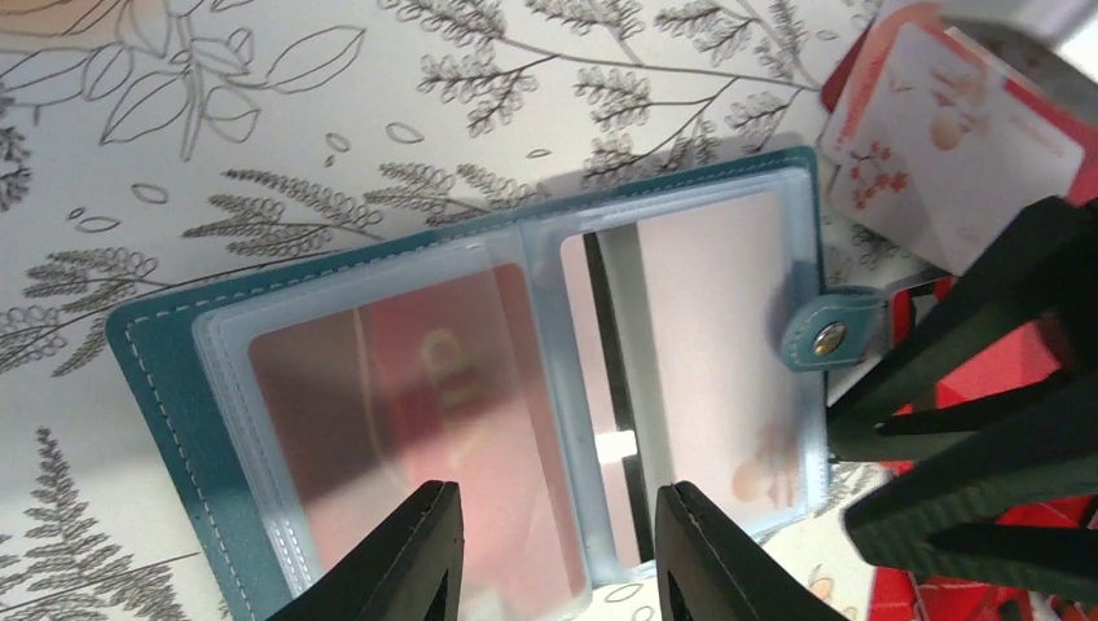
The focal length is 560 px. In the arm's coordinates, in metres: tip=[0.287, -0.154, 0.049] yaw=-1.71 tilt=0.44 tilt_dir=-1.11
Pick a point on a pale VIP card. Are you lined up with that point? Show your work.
Pale VIP card: pixel (954, 154)
Spot straight below the gripper: (502, 428)
Error right in the image ~ 0.140 m
Error up in the image ~ 0.063 m
Image right, in the arm's axes = (cos(yaw), sin(yaw)) = (cos(-1.71), sin(-1.71)) = (-0.139, -0.990)
Image up, in the arm's axes = (-sin(yaw), cos(yaw)) = (0.990, -0.139)
Move = error right * image right + error up * image up = 0.140 * (-0.139, -0.990) + 0.063 * (0.990, -0.139) = (0.043, -0.147) m
Target = tip + move = (0.287, -0.154) + (0.043, -0.147) = (0.330, -0.301) m
Length of the move = sqrt(0.043**2 + (-0.147)**2) = 0.153 m
Lined up (within 0.02 m)? 0.153 >= 0.02, so no
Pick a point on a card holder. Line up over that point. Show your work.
Card holder: pixel (527, 355)
Spot straight below the gripper: (502, 428)
Error right in the image ~ 0.007 m
Error up in the image ~ 0.017 m
Image right, in the arm's axes = (cos(yaw), sin(yaw)) = (cos(-1.71), sin(-1.71)) = (-0.139, -0.990)
Image up, in the arm's axes = (-sin(yaw), cos(yaw)) = (0.990, -0.139)
Move = error right * image right + error up * image up = 0.007 * (-0.139, -0.990) + 0.017 * (0.990, -0.139) = (0.016, -0.009) m
Target = tip + move = (0.287, -0.154) + (0.016, -0.009) = (0.303, -0.163) m
Length of the move = sqrt(0.016**2 + (-0.009)**2) = 0.018 m
Lined up to begin with (within 0.02 m)? 0.018 < 0.02, so yes
